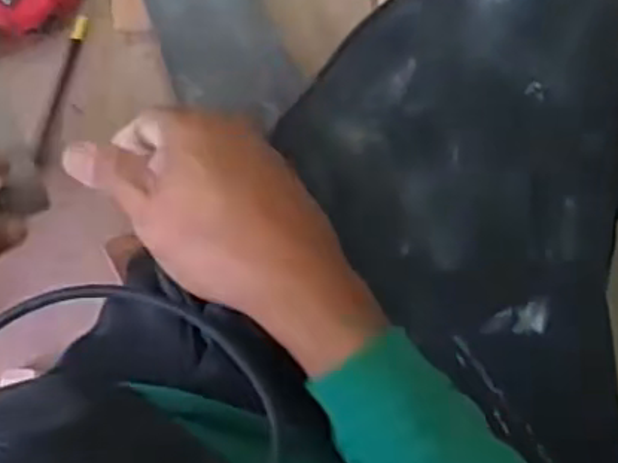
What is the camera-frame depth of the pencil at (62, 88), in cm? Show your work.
Edge pixels: (83, 13), (36, 162)
Actual size across the view ≈ 11.1 cm
Size in the image = √((83 - 36)² + (162 - 13)²) = 156 px
Focal length ≈ 870 px
Depth = focal length × actual size / size in the image = 870 × 11.1 / 156 = 61.9 cm
